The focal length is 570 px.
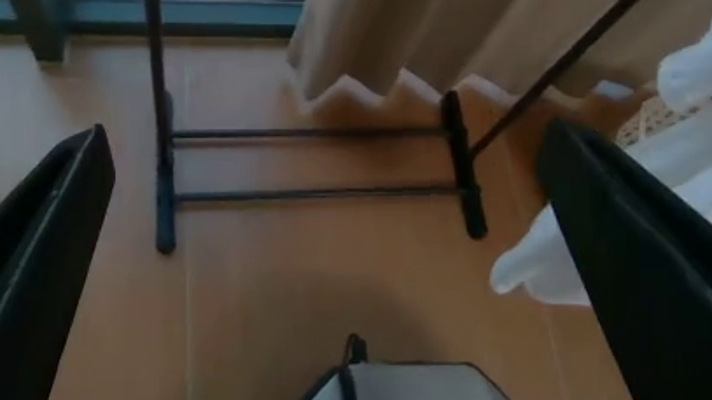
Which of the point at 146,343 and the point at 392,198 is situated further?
the point at 392,198

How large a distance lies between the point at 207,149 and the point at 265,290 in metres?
0.358

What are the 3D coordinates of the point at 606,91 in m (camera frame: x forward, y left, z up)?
(1.724, -0.710, 0.316)

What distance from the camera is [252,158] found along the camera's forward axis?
1.342 m

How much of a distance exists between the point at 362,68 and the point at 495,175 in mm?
445

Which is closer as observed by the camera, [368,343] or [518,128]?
[368,343]

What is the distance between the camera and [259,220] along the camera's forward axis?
51.25 inches

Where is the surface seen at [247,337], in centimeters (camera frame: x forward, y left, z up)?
(121.0, 23.3, -29.1)

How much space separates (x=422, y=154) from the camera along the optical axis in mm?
1481

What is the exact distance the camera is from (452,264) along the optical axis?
1401mm

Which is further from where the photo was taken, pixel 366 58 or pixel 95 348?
pixel 366 58

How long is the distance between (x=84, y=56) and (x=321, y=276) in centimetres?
78.2

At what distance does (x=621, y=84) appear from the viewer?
168.1cm

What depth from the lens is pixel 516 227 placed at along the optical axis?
58.62 inches

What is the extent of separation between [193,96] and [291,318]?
0.575 metres

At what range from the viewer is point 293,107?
1.415 meters

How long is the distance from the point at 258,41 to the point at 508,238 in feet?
2.635

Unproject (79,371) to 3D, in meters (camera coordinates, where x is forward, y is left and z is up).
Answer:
(1.090, 0.547, -0.340)

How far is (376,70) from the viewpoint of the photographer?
1394mm

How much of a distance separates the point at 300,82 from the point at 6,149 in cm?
70.4

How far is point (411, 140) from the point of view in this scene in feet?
4.879
